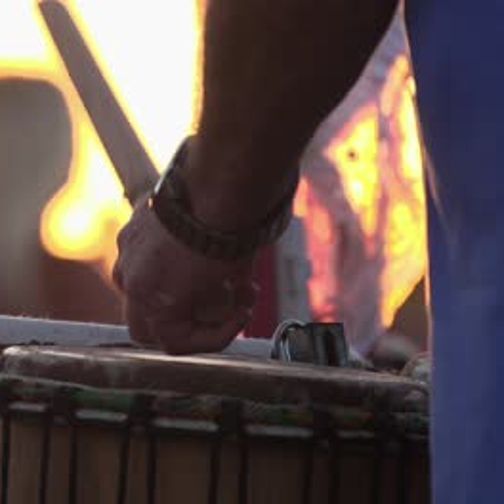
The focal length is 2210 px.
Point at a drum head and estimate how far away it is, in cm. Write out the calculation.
Position in the image: (218, 377)
Edges: (0, 357), (428, 396)
Apparent size = sqrt((428 - 0)^2 + (396 - 357)^2) = 430 px
Physical size ≈ 28.8 cm
Distance = focal length * physical size / apparent size = 2210 * 28.8 / 430 = 148.0 cm
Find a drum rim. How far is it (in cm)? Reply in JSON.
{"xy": [182, 407], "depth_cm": 145.6}
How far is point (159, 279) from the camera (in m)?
1.47
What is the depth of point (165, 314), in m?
1.48
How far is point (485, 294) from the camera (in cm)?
121.1
